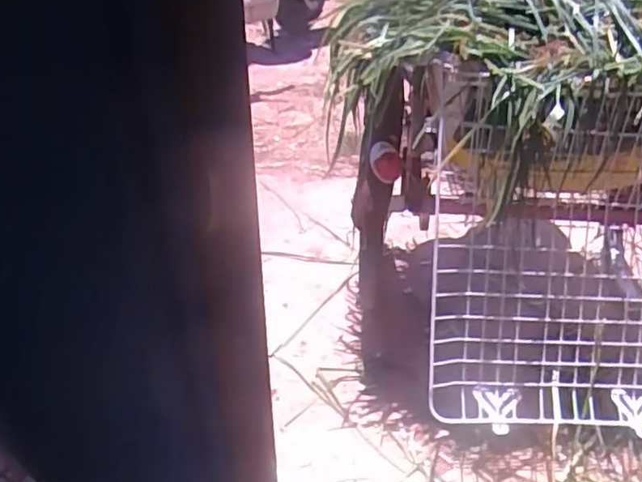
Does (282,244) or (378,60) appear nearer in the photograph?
(378,60)

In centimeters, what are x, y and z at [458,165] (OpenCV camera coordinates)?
(21.3, -11.3, 96.8)

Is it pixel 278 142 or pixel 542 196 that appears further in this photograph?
pixel 278 142

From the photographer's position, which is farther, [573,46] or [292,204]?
[292,204]

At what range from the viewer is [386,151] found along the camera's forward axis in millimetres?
999

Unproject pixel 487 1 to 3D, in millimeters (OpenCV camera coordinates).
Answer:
(244, -343, 928)

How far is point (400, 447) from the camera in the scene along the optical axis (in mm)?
1054

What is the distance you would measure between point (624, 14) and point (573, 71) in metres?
0.156

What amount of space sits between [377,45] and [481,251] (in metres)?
0.336

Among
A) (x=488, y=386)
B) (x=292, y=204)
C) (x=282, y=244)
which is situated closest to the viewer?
(x=488, y=386)

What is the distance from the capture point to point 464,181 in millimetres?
997

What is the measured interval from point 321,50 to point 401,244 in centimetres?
132.9

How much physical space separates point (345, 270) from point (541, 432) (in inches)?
22.73

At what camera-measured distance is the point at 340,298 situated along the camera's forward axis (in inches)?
54.69

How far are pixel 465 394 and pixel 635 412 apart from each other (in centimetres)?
27.6

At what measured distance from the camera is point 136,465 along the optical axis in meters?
0.406

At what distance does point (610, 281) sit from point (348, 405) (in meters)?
0.497

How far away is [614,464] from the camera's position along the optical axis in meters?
1.010

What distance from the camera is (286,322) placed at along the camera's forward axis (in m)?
1.354

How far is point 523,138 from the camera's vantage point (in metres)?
0.875

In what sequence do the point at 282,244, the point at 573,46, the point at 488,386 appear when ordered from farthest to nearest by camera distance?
the point at 282,244 → the point at 488,386 → the point at 573,46

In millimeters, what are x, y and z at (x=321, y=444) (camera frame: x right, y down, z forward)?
(5, 341, 1068)

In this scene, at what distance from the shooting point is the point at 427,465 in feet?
3.343
